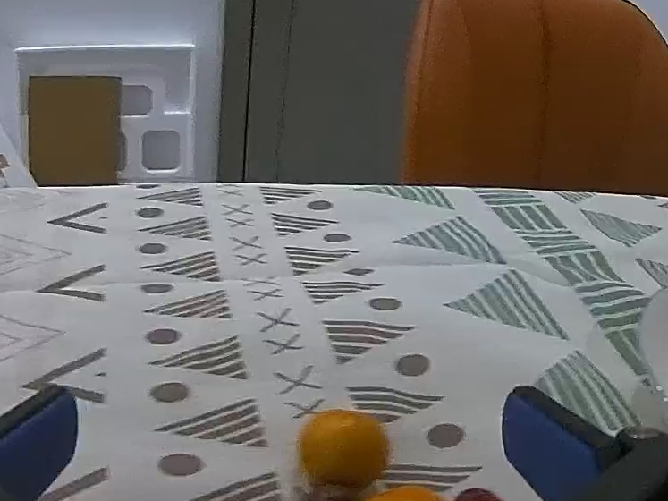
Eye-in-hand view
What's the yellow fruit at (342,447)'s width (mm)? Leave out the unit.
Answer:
38
